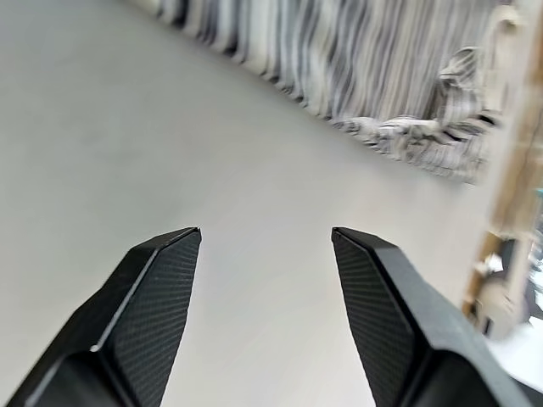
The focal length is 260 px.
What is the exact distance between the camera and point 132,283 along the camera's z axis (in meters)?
0.061

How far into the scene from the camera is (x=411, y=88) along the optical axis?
19.1 cm

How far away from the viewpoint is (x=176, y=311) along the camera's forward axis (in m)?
0.082

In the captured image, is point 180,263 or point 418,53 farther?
point 418,53

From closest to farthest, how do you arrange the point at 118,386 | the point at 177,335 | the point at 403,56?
the point at 118,386 → the point at 177,335 → the point at 403,56

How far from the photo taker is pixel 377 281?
0.208 feet

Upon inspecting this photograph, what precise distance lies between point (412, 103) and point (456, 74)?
0.058m

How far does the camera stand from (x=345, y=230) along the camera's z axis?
0.094 metres

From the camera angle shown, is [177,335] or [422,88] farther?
[422,88]

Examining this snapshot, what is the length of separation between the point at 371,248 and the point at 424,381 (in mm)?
31

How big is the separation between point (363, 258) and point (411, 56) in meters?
0.180

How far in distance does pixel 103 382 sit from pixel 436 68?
10.57 inches

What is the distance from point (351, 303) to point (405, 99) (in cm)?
17.5

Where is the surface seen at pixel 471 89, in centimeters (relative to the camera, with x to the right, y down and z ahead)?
(17.6, -11.4, 22.4)

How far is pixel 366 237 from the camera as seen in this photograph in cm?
8.0

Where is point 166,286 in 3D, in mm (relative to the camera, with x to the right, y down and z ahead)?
(-30, 19, 74)

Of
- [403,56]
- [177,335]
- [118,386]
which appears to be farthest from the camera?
[403,56]

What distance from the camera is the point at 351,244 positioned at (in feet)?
0.262

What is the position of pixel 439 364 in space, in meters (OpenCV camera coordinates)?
(0.034, 0.029, 0.052)

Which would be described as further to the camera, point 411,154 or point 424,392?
point 411,154

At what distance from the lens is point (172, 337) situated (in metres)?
0.078

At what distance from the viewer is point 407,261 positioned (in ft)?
0.218
